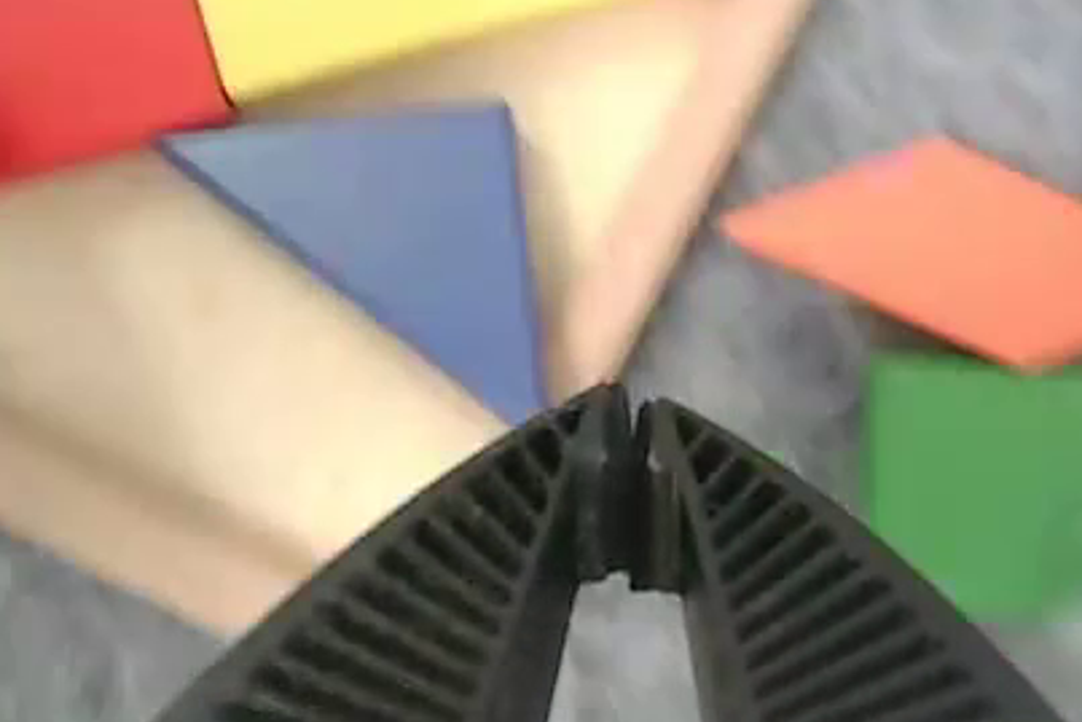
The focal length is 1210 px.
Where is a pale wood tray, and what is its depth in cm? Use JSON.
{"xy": [745, 25], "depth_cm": 17.2}
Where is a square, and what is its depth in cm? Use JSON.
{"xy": [992, 473], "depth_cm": 17.3}
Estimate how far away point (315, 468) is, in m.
0.169
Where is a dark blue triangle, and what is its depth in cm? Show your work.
Position in the image: (406, 224)
Opposite edges: (339, 291), (481, 105)
Span in the image = √((481 − 339)² + (291 − 105)²) = 234 px
Physical span ≈ 3.1 cm
Depth = focal length × physical span ÷ span in the image = 1210 × 3.1 ÷ 234 = 16.0 cm
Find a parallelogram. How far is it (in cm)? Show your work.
Position in the image: (981, 250)
Opposite edges: (937, 336), (1012, 169)
Span in the image = √((1012 − 937)² + (336 − 169)²) = 183 px
Physical span ≈ 2.6 cm
Depth = focal length × physical span ÷ span in the image = 1210 × 2.6 ÷ 183 = 17.2 cm
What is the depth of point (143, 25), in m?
0.163
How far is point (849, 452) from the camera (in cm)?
17.9
